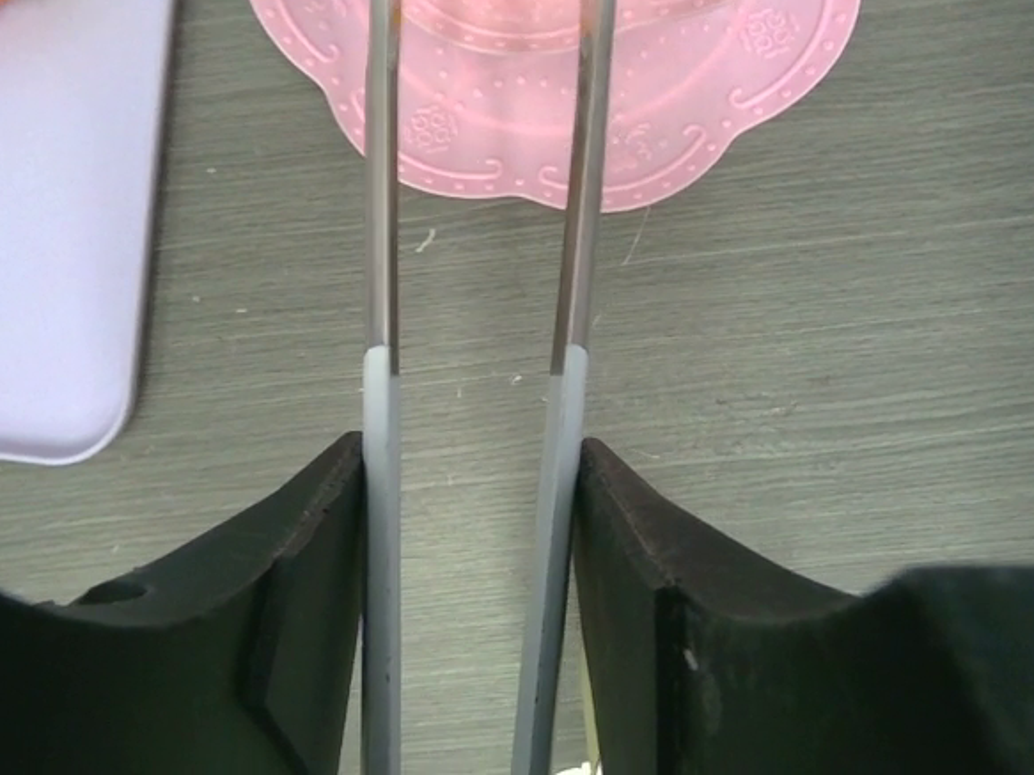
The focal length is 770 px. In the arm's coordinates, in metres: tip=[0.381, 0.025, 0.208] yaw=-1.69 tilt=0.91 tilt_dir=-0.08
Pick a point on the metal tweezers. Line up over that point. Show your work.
Metal tweezers: pixel (380, 477)
Spot straight below the gripper: (495, 415)
Error right in the picture: about -0.015 m
Error up in the picture: about -0.004 m
Picture right, in the arm's axes = (cos(yaw), sin(yaw)) = (cos(-1.69), sin(-1.69)) = (-0.119, -0.993)
Picture up, in the arm's axes = (-sin(yaw), cos(yaw)) = (0.993, -0.119)
Move = error right * picture right + error up * picture up = -0.015 * (-0.119, -0.993) + (-0.004) * (0.993, -0.119) = (-0.002, 0.015) m
Goal = tip + move = (0.381, 0.025) + (-0.002, 0.015) = (0.379, 0.040) m
Length of the move = sqrt((-0.002)^2 + 0.015^2) = 0.015 m
Lined up before the move (within 0.02 m)? 0.015 < 0.02, so yes
